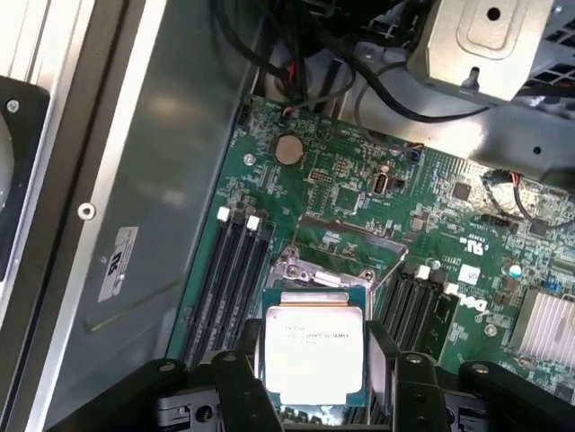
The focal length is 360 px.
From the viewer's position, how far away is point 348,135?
246 mm

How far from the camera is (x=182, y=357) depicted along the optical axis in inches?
9.93

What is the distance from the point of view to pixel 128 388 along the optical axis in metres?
0.091

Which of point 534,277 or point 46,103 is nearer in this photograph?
point 534,277

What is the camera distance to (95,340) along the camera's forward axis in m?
0.140

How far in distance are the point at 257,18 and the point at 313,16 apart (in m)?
0.050

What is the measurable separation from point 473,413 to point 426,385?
1.9 cm

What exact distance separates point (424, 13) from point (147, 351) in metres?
0.251

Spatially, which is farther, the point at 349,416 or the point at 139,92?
the point at 349,416

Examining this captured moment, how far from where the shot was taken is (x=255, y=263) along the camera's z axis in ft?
0.806

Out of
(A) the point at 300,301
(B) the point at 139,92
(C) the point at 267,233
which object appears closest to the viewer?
(B) the point at 139,92

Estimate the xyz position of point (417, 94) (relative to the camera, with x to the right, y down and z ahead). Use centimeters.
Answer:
(9.5, -9.1, 25.6)

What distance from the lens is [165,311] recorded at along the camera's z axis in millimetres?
230

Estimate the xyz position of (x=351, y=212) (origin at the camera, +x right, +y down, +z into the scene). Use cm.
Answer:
(4.5, -0.5, 24.7)

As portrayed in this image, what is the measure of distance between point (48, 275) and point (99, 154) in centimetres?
3.7

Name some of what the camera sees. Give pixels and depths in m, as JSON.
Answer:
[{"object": "open metal-framed socket", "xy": [345, 236], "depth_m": 0.248}, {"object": "green motherboard", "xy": [359, 180], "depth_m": 0.247}, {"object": "cpu", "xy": [313, 353], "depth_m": 0.140}]

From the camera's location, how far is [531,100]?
0.248 metres

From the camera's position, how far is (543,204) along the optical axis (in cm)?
24.2
